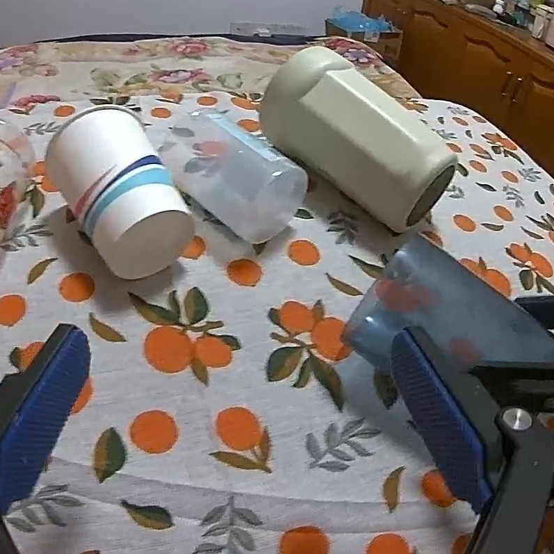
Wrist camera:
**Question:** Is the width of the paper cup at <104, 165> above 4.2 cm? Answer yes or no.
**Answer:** Yes

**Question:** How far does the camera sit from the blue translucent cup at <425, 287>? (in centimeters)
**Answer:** 16.6 cm from the camera.

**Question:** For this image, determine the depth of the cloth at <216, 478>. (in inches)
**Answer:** About 6.1 in.

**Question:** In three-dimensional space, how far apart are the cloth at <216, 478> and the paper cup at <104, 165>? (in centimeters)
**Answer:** Somewhere around 16.3 cm.

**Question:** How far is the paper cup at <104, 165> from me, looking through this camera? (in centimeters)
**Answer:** That's 21.7 cm.

